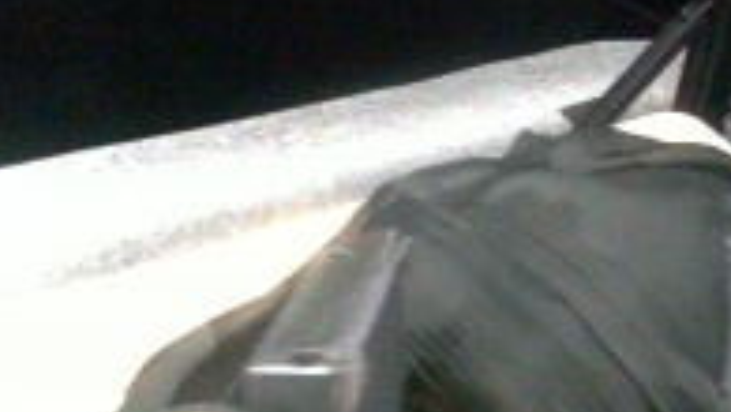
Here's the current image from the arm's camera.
Input: what is distance of the spot at pixel (43, 200) to the camera
In meters, please.
Output: 1.24 m
Input: Which is more close to camera, the spot at pixel (635, 13) or the spot at pixel (241, 54)?
Output: the spot at pixel (241, 54)
Input: Work out how far the spot at pixel (241, 54) is from the spot at pixel (421, 13). In meters, please.
Output: 0.31 m
Input: How far does the camera sit from the spot at pixel (133, 31)? In meters, please.
Output: 1.24 m
